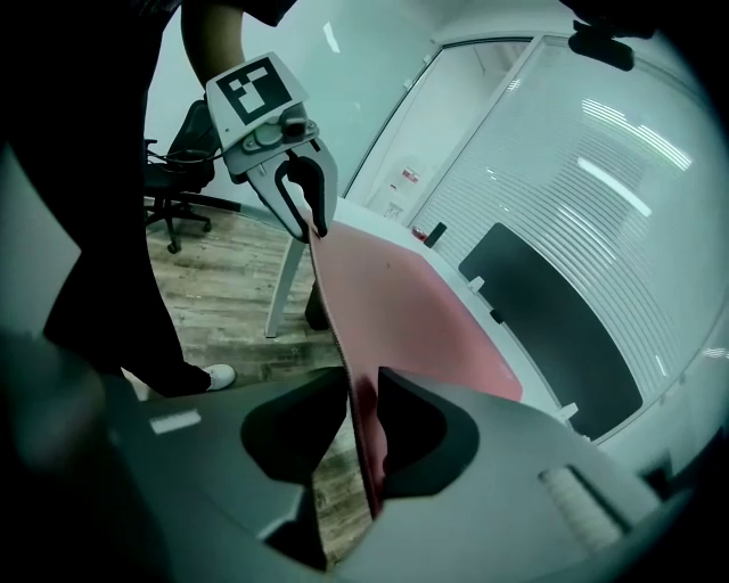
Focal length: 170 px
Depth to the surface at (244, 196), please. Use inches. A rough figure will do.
Maybe 54 in.
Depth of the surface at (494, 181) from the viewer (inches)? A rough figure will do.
Roughly 21 in.
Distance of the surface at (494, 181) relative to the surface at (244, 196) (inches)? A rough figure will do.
I get 76 in.
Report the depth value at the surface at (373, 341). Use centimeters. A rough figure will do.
Maybe 15 cm.
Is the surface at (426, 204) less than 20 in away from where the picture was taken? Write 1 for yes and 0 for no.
0
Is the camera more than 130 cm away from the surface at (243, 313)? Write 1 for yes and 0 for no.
0
